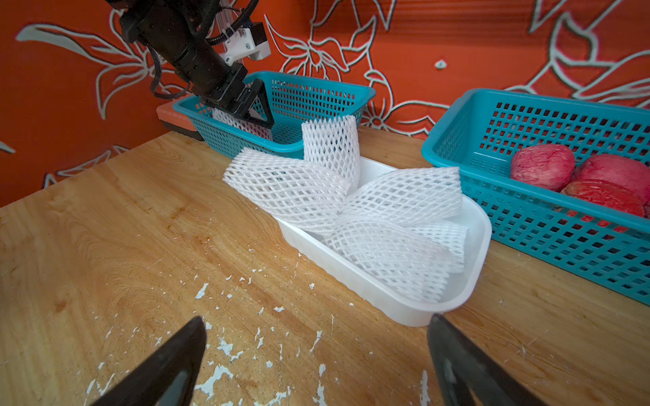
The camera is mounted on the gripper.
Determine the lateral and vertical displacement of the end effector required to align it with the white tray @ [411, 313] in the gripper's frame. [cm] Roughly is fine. right: 8 cm, down: 9 cm
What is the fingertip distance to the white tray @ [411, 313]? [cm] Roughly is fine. 14 cm
